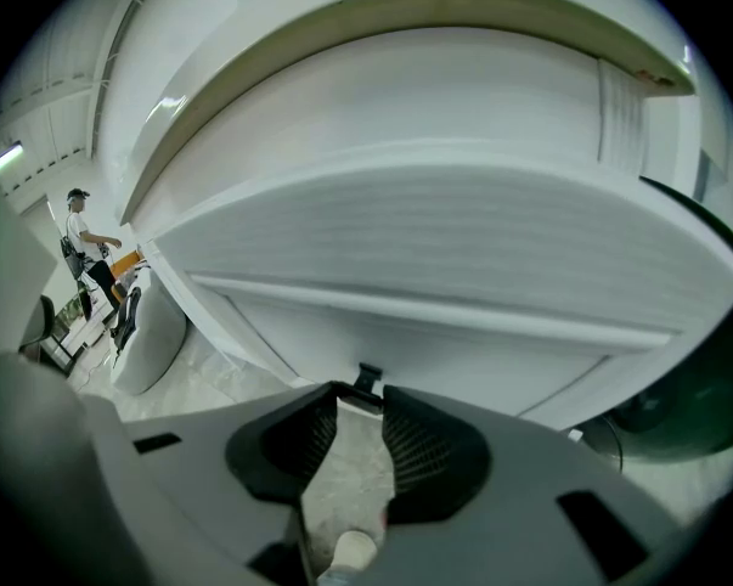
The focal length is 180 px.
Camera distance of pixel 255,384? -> about 68.4 centimeters
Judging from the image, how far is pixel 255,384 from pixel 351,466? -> about 52.1 centimeters
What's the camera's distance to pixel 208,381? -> about 71.8 centimeters
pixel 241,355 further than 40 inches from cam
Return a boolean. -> false
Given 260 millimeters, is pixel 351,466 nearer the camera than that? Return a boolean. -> false
